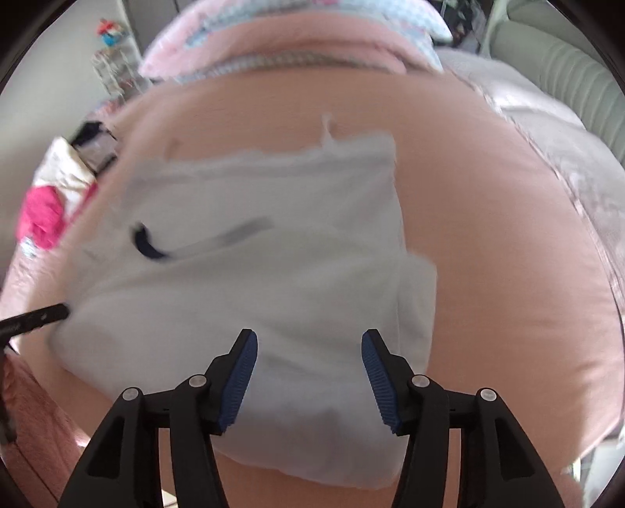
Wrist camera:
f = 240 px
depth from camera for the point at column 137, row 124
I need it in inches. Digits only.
19.0
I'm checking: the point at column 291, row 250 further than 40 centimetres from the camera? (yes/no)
no
